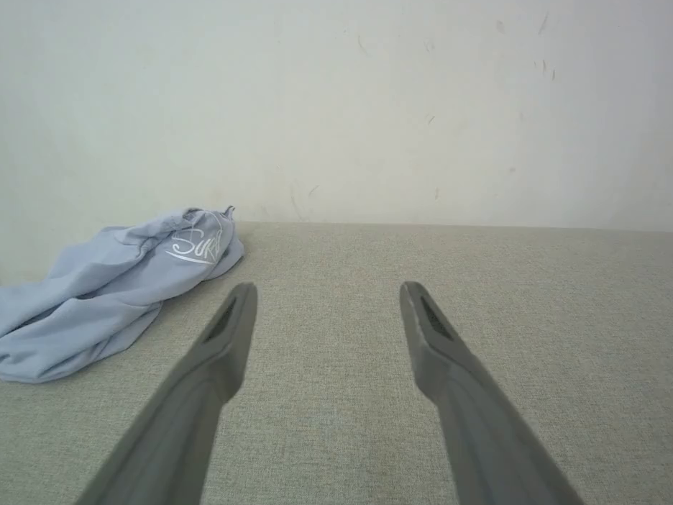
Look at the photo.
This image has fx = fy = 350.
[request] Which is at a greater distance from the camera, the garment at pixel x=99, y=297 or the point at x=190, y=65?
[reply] point at x=190, y=65
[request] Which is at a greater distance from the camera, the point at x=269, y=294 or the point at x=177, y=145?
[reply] point at x=177, y=145
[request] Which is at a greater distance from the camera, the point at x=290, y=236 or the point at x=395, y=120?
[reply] point at x=395, y=120
